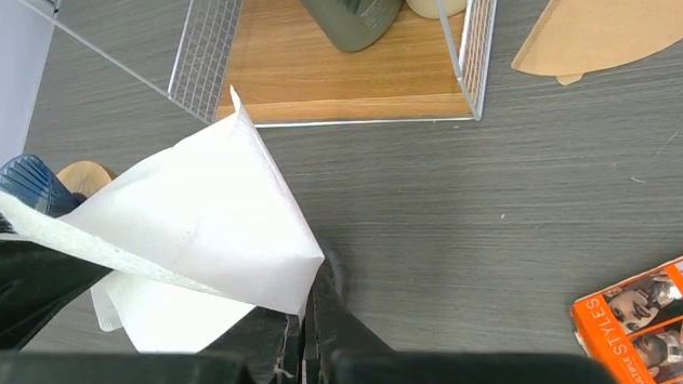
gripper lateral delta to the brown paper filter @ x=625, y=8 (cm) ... 25.1 right
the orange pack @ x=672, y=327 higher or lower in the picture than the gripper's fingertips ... lower
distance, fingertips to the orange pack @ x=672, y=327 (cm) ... 27.7
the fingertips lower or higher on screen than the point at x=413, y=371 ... higher
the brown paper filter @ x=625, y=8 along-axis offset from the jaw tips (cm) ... 28.8
